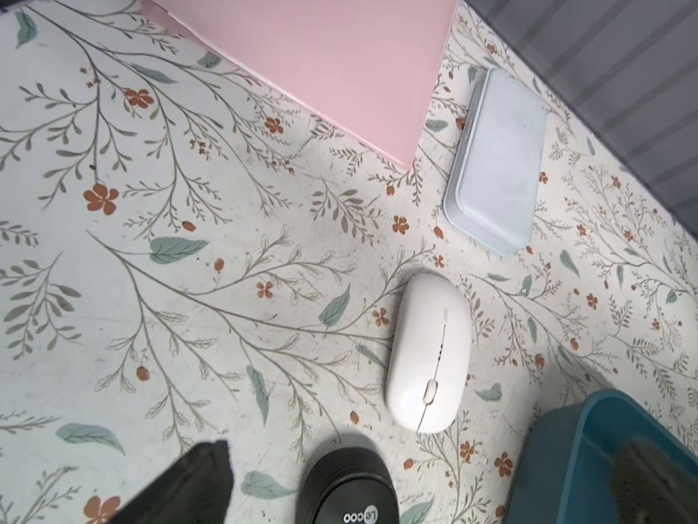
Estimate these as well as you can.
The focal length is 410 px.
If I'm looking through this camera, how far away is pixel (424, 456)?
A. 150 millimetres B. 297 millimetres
B
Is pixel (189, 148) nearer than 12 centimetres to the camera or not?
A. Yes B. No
B
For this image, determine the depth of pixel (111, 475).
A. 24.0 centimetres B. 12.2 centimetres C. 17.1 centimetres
A
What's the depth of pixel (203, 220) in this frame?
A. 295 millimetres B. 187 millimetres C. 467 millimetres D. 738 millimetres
A
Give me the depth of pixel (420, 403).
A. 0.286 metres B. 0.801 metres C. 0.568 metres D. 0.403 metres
A
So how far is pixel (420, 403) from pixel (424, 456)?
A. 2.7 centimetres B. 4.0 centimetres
B
